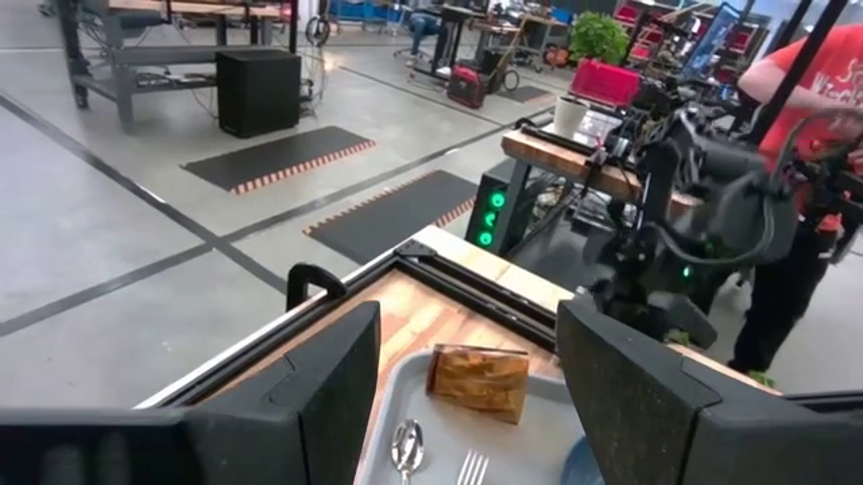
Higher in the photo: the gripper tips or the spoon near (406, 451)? the gripper tips
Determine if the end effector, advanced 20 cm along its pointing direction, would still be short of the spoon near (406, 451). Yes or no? yes
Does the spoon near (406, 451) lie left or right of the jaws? left
